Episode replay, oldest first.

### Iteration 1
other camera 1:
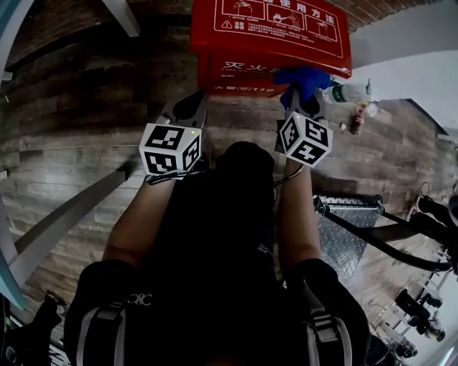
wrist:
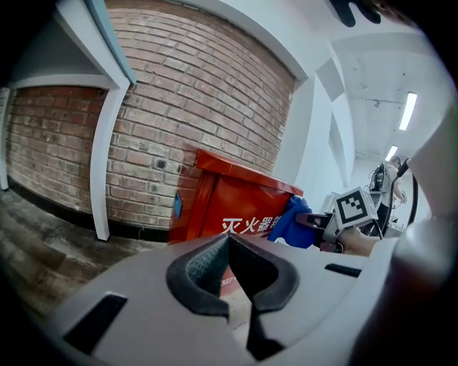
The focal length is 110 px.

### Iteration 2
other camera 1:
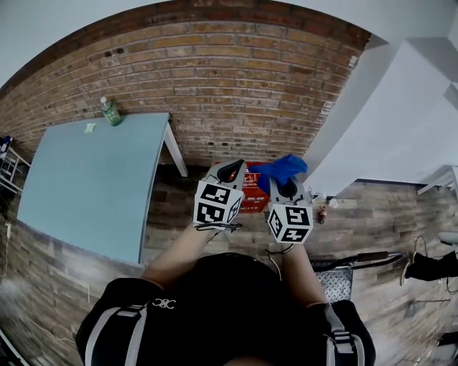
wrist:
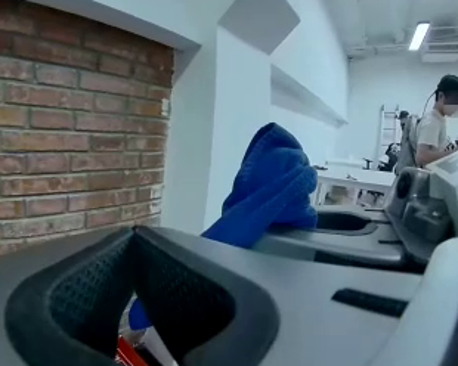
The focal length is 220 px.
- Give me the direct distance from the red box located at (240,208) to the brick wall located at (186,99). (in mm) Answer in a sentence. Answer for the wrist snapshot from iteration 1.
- My estimate is 513 mm.
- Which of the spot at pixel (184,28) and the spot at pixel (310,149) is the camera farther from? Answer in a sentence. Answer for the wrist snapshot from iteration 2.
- The spot at pixel (310,149) is further away.
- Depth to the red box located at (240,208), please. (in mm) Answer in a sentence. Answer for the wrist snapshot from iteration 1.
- The camera is 201 mm from the red box located at (240,208).
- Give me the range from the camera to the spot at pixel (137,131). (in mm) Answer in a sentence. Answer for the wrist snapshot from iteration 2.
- The depth is 667 mm.
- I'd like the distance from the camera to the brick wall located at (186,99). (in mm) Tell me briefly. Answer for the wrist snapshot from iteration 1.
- Roughly 404 mm from the viewpoint.
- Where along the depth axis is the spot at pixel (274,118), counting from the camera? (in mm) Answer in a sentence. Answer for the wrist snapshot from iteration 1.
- The camera is 657 mm from the spot at pixel (274,118).
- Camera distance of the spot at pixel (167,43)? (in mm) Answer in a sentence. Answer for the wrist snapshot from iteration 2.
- The camera is 618 mm from the spot at pixel (167,43).
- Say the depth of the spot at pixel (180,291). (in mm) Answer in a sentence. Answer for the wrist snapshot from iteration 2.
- The depth is 87 mm.
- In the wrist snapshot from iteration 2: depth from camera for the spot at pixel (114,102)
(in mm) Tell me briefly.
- Depth: 563 mm.
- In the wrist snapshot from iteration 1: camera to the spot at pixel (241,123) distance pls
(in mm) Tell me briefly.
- About 560 mm.
